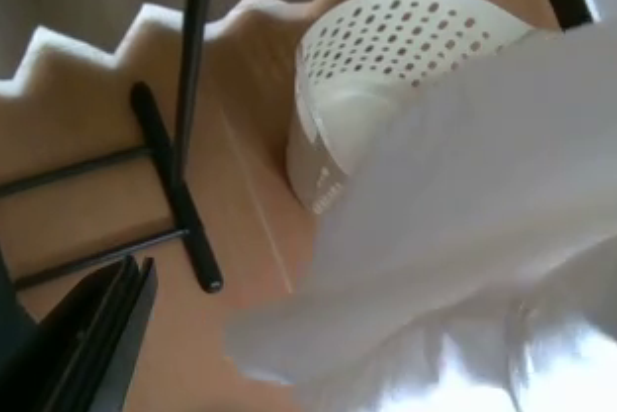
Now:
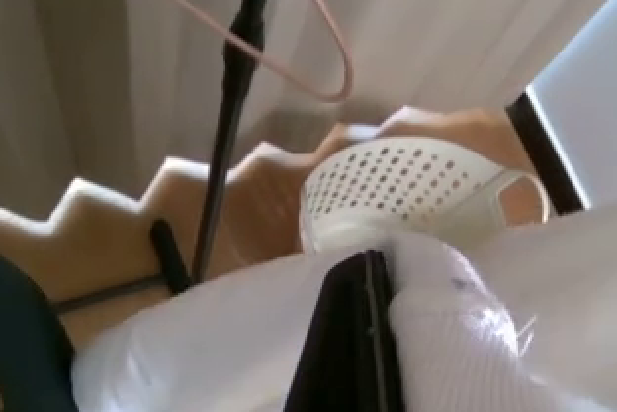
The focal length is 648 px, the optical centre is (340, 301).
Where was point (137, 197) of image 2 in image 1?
[111, 51]
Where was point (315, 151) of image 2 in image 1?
[313, 1]
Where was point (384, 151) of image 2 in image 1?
[395, 4]
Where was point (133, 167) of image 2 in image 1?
[102, 13]
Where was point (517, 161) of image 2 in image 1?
[544, 19]
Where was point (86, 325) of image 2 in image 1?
[60, 204]
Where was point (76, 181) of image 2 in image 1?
[39, 30]
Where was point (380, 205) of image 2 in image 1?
[388, 69]
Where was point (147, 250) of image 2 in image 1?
[127, 117]
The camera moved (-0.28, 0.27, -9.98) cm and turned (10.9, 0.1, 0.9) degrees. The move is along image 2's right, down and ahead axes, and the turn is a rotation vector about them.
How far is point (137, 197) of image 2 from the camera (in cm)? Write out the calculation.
Same point in image 1: (111, 51)
Lens distortion: small
With the camera's turn undone = (111, 51) rotated by (-10.9, -0.1, -0.9) degrees = (119, 188)
Shift in x = 119 - 137 = -18 px
Pixels from centre = 119 - 340 = -221 px
Depth = (focal length × move right - pixels from centre × move ahead) / shift = (648 × (-0.28) - (-221) × (-9.98)) / (-18) = (-181.44 - 2205.58) / (-18) = -2387.02 / (-18) = 132.6 cm
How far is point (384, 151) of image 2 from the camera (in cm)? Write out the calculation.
Same point in image 1: (395, 4)
Lens distortion: small
With the camera's turn undone = (395, 4) rotated by (-10.9, -0.1, -0.9) degrees = (387, 142)
Shift in y = 142 - 151 = -9 px, too small to triangulate
Depth ≈ 126.7 cm
